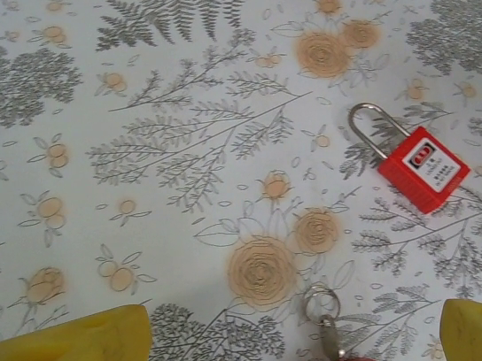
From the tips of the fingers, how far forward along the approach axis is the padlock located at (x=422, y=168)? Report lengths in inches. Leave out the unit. 5.3
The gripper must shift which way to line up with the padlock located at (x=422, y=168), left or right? right
